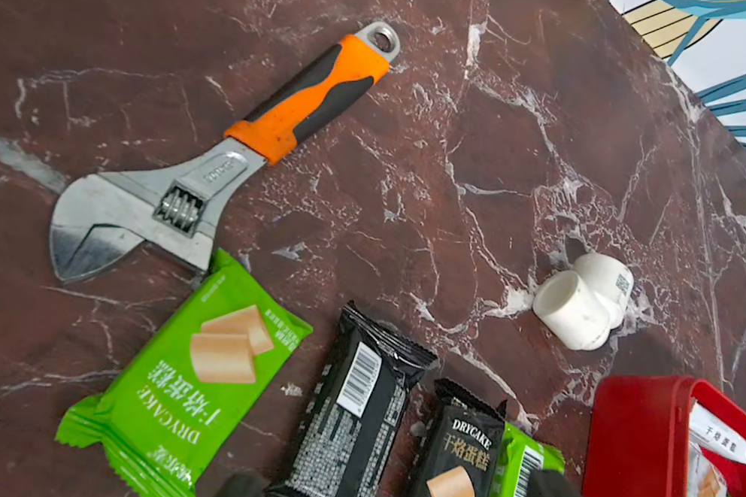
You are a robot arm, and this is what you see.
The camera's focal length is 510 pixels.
**To place the green packet seen at x=181, y=383 at the orange-handled wrench seen at x=218, y=171, would a person move it down or up in the picture?**
Up.

**Reply with right or left: which side of the green packet seen at x=181, y=383 is the white pipe fitting seen at x=583, y=300 on in the image?**
Right.

**Determine whether the orange-handled wrench seen at x=218, y=171 lies to the left or right of the gripper fingers in image coordinates.**
Left.

**To reach the orange-handled wrench seen at x=218, y=171 in this image, which way should the white pipe fitting seen at x=583, y=300 go vertically?**
Up.

**Which is it for the white pipe fitting seen at x=583, y=300 to reach the green packet seen at x=181, y=383: farther from the camera, or closer to it?**
Closer.

